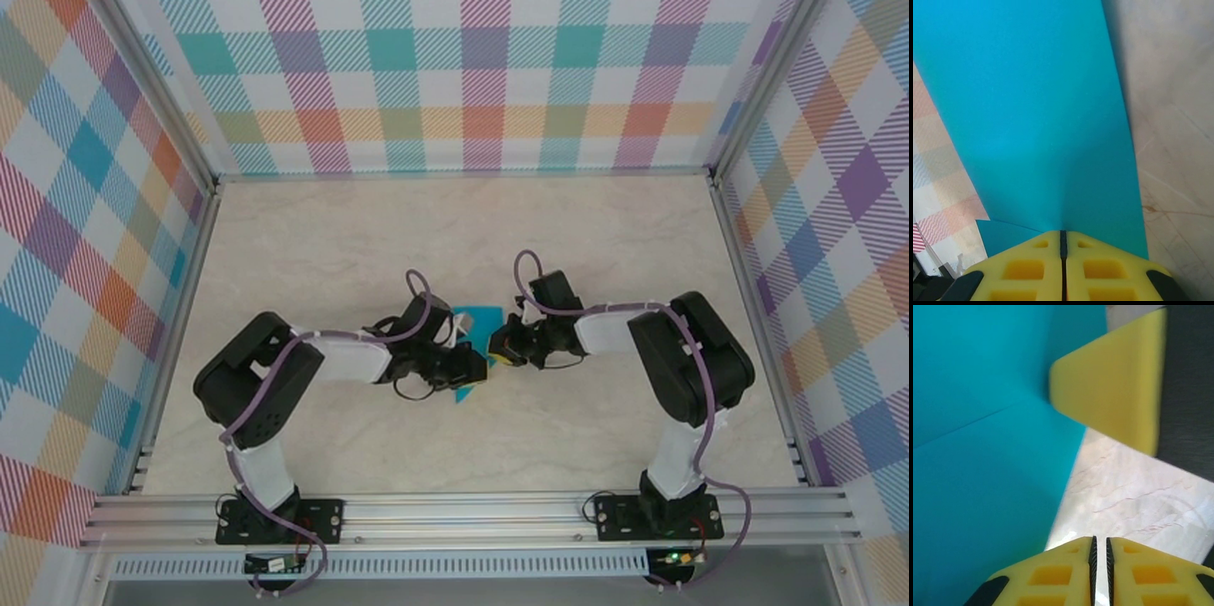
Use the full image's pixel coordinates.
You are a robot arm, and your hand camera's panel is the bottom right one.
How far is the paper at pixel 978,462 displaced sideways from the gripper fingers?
left by 4 centimetres
